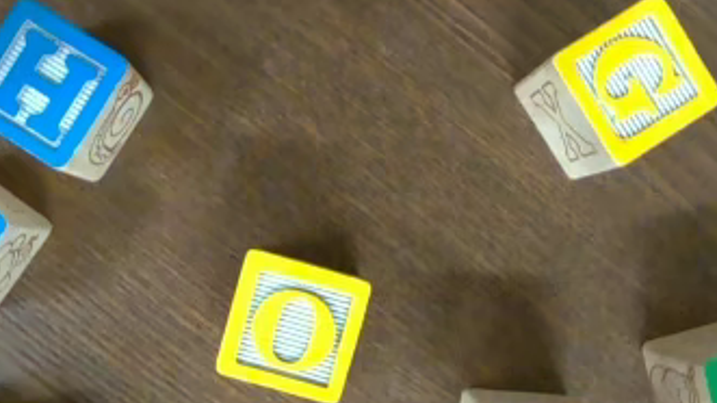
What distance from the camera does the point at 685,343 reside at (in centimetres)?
18.7

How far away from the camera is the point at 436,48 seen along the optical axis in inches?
7.87

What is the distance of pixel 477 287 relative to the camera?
195mm

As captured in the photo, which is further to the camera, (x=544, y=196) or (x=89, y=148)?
(x=544, y=196)

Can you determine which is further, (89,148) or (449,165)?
(449,165)

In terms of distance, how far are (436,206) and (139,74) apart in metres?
0.085

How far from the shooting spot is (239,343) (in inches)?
6.26

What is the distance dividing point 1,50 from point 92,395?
91 millimetres

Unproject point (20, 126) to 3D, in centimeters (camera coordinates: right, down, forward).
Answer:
(-7.7, -1.7, 15.9)

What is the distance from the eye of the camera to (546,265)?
197mm

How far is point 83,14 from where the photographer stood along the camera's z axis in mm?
192

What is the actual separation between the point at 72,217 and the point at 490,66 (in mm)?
122

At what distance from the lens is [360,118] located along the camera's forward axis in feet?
0.645

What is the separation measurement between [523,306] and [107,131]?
4.69 inches

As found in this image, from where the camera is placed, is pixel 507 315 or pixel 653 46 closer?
pixel 653 46

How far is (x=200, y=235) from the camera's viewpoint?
19.0 cm

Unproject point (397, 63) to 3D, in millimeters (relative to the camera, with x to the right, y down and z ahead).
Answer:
(10, -37, 199)

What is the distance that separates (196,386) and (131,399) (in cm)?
1.8

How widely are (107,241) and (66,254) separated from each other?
0.46 inches

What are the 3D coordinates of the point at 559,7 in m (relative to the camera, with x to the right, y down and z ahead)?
(0.055, -0.053, 0.204)

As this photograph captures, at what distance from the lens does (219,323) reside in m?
0.189
